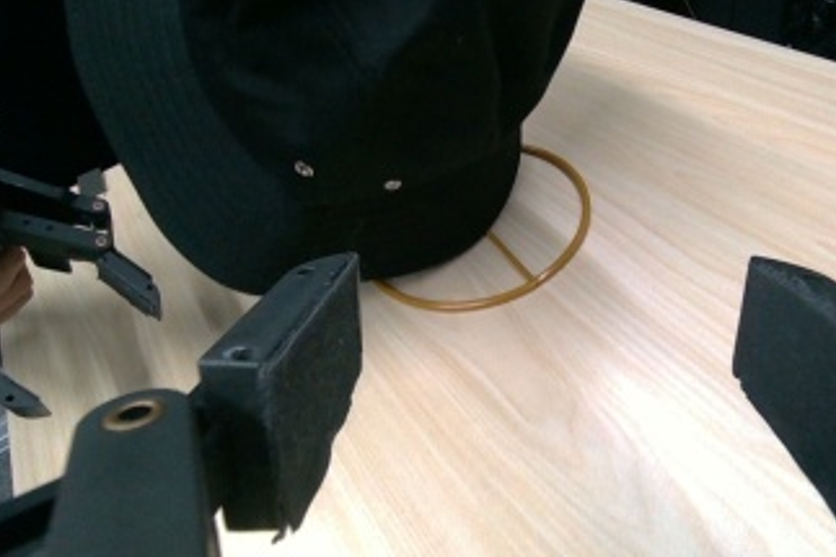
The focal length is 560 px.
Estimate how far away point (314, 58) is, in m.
0.207
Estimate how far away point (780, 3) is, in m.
1.241
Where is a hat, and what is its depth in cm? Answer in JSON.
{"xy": [317, 71], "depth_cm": 20.9}
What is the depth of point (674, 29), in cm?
50.5
